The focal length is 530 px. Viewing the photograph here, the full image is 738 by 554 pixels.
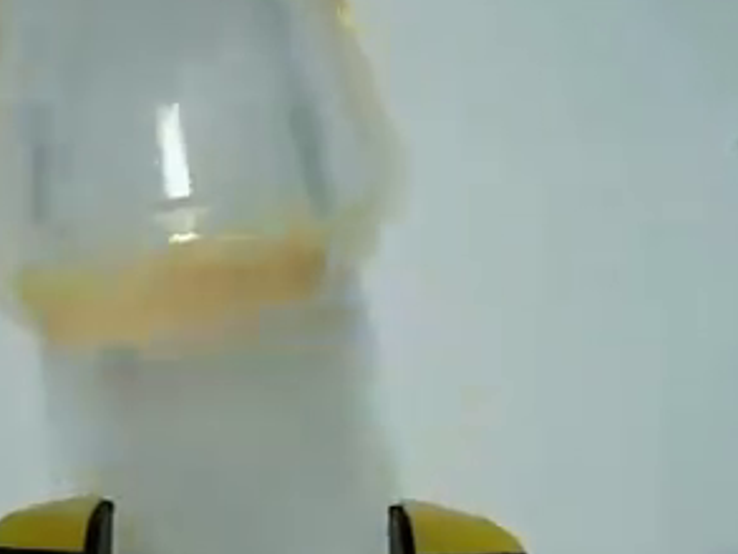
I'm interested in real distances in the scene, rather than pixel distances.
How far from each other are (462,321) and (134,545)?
132 millimetres

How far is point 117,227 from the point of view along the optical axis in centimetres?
16.8

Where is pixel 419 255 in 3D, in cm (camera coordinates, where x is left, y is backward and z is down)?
(-1.8, -19.2, -0.8)

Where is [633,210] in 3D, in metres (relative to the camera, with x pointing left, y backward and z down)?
(-0.126, -0.229, -0.030)

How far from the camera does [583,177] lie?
0.226 meters

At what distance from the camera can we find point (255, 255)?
17.7 cm

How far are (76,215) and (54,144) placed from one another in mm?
34

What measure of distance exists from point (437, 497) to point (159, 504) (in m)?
0.089

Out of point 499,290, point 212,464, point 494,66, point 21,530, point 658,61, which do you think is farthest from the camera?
point 658,61

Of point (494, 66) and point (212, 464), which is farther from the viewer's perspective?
point (494, 66)

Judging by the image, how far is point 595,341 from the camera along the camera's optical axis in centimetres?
20.0

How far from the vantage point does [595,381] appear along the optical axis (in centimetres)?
19.4

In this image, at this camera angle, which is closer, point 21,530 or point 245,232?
point 21,530

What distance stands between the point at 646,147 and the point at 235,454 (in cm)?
24.1

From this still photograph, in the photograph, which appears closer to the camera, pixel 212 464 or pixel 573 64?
pixel 212 464

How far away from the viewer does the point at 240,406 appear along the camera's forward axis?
0.160 meters

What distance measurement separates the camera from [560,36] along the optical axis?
0.260 m

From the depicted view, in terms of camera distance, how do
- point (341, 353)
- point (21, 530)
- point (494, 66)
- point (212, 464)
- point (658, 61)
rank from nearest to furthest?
point (21, 530), point (212, 464), point (341, 353), point (494, 66), point (658, 61)

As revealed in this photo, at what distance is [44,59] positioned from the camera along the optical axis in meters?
0.183

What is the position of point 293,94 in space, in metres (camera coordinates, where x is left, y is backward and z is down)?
(0.028, -0.203, -0.073)

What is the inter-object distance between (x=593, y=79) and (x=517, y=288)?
0.137 m

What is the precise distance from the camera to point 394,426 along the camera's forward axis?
0.170 metres
